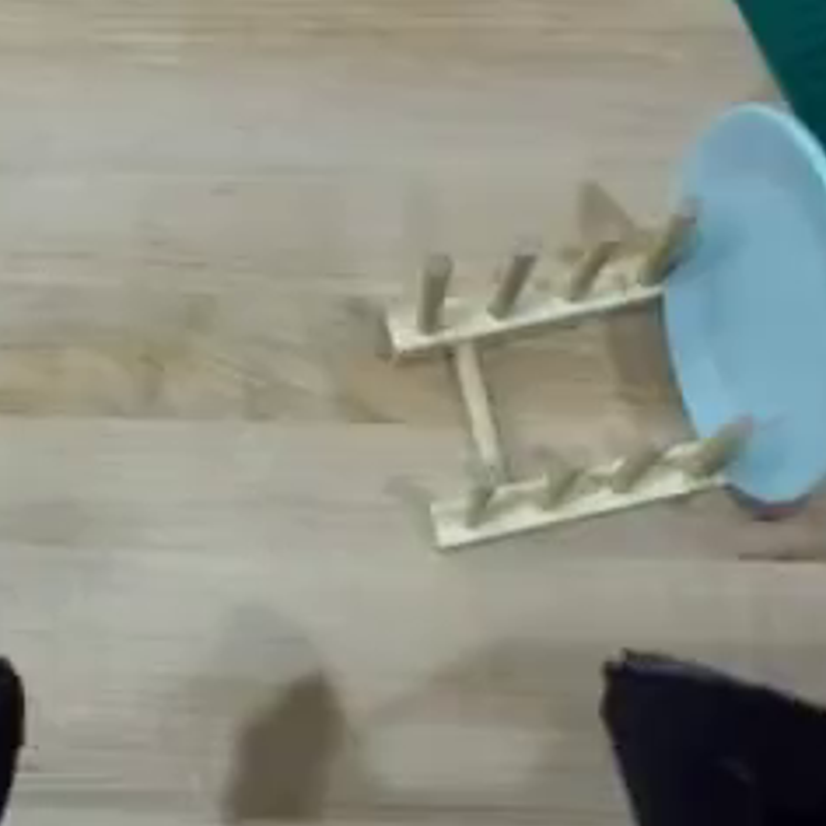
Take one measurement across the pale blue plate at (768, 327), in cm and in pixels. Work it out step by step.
Real size: about 11.1 cm
Edges: (768, 110), (768, 502)
Apparent size = 502 - 110 = 392 px
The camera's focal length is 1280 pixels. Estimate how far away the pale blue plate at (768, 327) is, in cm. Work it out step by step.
Distance = focal length * real size / apparent size = 1280 * 11.1 / 392 = 36.2 cm
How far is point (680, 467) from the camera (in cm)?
41.4
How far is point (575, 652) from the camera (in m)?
0.432
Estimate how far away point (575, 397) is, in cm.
44.3
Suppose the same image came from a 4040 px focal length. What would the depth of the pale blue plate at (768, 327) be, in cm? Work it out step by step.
Distance = focal length * real size / apparent size = 4040 * 11.1 / 392 = 114.4 cm
